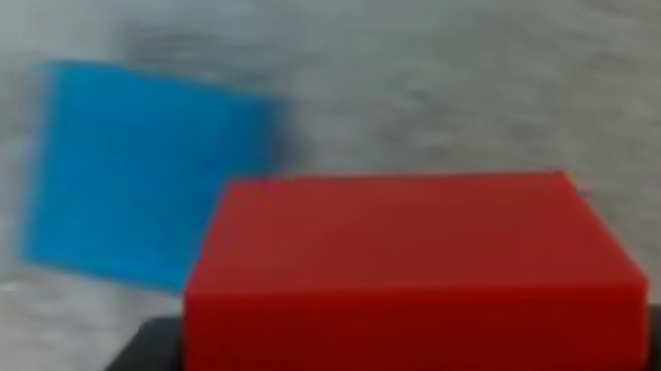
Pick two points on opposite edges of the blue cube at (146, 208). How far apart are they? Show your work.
Actual size ~ 4.5 cm
Endpoints: (130, 285), (174, 78)
Size in the image = sqrt((174 - 130)**2 + (285 - 78)**2) = 212 px
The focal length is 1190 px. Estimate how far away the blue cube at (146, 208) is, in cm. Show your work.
Distance from the camera = focal length * actual size / size in the image = 1190 * 4.5 / 212 = 25.3 cm
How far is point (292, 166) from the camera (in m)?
0.26
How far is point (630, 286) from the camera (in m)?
0.10
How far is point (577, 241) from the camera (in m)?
0.11
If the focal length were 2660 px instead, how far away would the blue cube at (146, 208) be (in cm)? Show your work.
Distance from the camera = focal length * actual size / size in the image = 2660 * 4.5 / 212 = 56.5 cm
